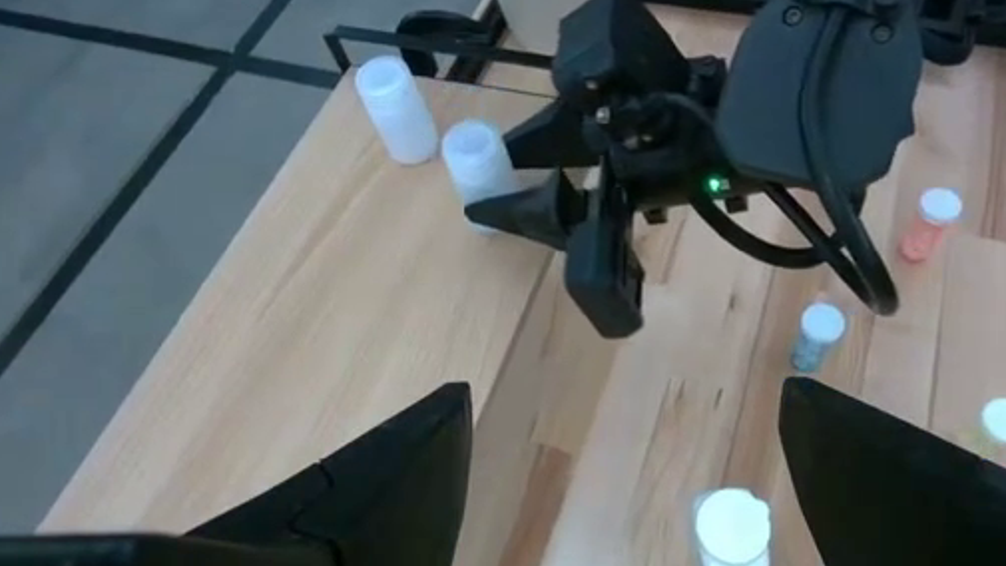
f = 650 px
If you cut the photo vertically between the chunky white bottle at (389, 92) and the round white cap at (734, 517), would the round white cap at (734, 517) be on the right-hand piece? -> yes
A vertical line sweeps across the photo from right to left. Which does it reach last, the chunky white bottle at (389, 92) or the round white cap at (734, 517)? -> the chunky white bottle
